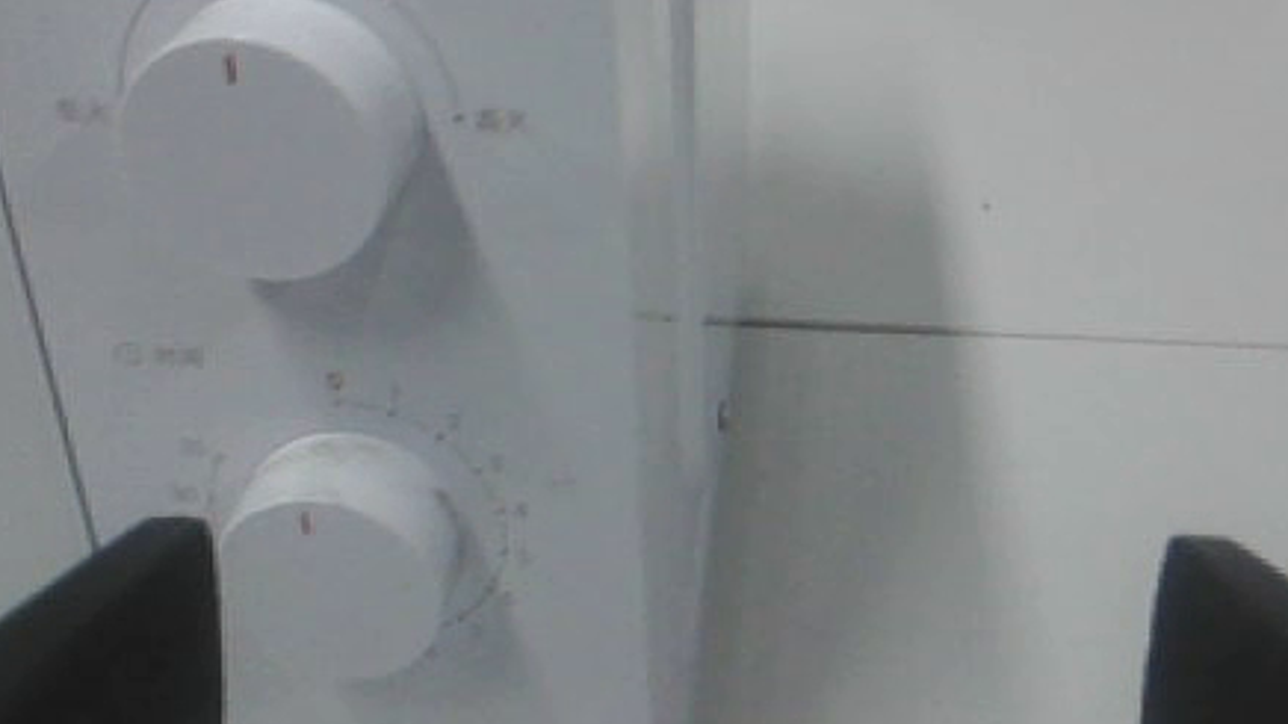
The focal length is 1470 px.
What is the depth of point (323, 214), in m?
0.196
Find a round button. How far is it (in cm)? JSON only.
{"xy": [270, 128], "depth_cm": 19.1}
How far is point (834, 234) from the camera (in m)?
0.545
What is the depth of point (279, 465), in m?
0.226
